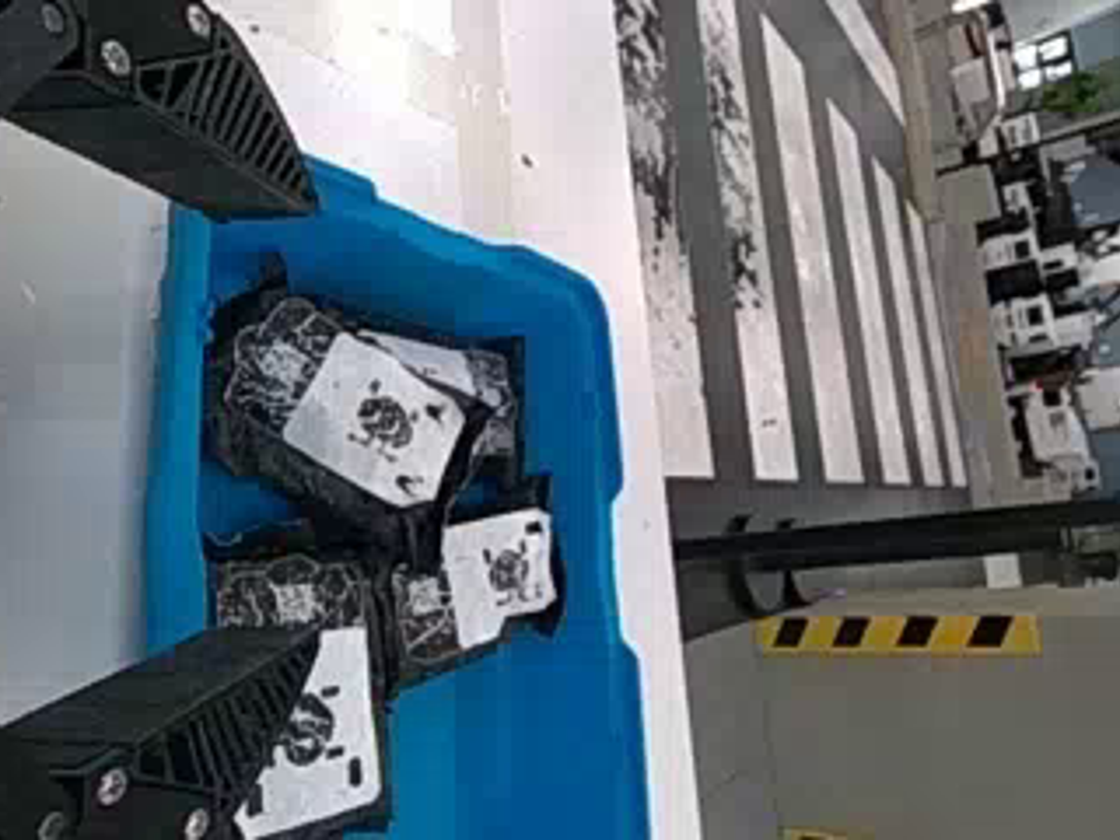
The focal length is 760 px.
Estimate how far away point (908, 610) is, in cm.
222.8
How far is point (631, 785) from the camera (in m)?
0.379
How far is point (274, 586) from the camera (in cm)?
28.0
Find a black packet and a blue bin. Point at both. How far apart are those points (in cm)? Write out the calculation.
Black packet: at (330, 428), depth ≈ 29.5 cm
Blue bin: at (516, 740), depth ≈ 39.9 cm
Gap in the image plane ≈ 17.7 cm
Depth gap = 39.9 − 29.5 = 10.4 cm
Distance = √(gap in the image plane² + depth gap²) = √(17.7² + 10.4²) = 20.5 cm
